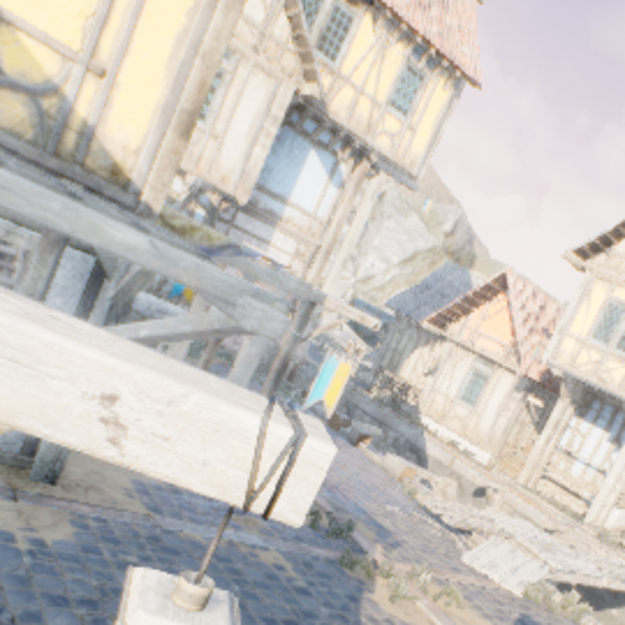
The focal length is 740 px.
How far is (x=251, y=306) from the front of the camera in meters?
5.45

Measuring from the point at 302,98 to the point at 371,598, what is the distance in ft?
47.2

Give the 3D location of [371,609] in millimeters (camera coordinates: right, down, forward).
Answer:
(666, 3484, 8243)

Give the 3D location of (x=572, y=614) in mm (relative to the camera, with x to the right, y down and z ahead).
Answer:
(4314, 4991, 11174)

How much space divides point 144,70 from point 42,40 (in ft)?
2.85

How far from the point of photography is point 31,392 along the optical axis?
1.47 meters

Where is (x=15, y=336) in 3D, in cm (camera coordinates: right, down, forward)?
(-52, 6, 145)

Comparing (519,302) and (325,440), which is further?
(519,302)

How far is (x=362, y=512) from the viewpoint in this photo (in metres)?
12.2

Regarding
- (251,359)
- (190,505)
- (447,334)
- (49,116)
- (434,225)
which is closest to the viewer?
(49,116)

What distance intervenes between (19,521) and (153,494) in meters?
2.21

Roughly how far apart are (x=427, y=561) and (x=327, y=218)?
1292cm

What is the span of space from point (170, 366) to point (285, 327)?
3.88 metres

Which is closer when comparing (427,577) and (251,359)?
(427,577)

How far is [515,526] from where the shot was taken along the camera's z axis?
1511cm

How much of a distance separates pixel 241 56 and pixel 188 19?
11.4m

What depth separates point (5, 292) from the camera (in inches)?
64.5

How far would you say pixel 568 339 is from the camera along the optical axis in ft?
71.1

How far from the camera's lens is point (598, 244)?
21304mm

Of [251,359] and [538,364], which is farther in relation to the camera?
[538,364]

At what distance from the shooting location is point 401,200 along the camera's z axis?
198ft

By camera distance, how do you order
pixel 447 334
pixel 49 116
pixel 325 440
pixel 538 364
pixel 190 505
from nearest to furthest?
1. pixel 325 440
2. pixel 49 116
3. pixel 190 505
4. pixel 538 364
5. pixel 447 334

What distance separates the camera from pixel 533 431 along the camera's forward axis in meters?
25.5
